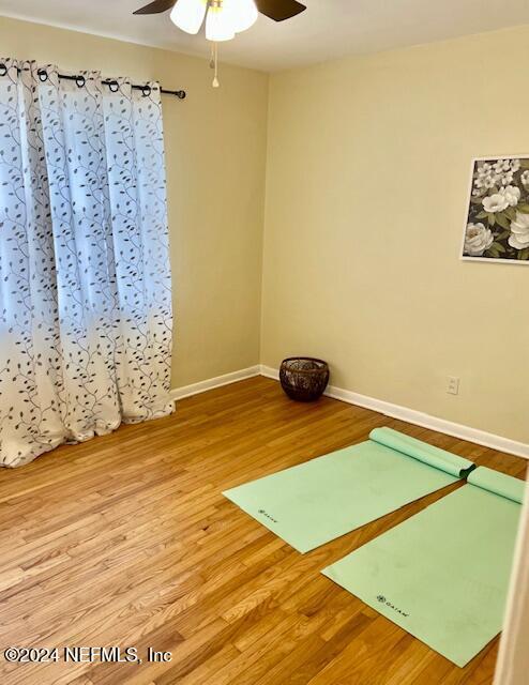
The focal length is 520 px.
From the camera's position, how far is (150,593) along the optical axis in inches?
78.3

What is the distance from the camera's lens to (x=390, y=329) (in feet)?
11.9

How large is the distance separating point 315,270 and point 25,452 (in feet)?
7.66

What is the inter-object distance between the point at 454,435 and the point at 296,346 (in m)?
1.42

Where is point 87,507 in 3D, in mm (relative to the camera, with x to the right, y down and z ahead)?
(-854, 797, 2525)

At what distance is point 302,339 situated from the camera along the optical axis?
4.19 m

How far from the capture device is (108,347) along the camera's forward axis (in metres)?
3.27

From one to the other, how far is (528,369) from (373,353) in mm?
1040

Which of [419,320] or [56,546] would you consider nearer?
[56,546]

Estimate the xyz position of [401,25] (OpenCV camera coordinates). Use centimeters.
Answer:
(72, -168, 277)

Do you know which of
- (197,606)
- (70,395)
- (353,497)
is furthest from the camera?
(70,395)

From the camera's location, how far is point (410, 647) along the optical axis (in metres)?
1.78

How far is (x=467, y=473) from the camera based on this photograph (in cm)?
288

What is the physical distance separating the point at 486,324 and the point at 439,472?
938 mm

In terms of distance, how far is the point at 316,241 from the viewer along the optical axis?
3.94 metres

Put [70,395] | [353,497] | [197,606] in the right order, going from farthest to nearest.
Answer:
[70,395] > [353,497] > [197,606]

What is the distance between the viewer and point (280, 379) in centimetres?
409

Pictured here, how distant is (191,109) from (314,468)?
2475 millimetres

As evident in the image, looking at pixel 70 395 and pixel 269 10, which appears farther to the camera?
pixel 70 395

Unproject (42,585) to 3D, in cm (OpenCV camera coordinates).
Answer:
(-86, 94, 202)

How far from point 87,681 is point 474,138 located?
3.19 m

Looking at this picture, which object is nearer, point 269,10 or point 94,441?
point 269,10

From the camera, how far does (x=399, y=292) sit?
353cm
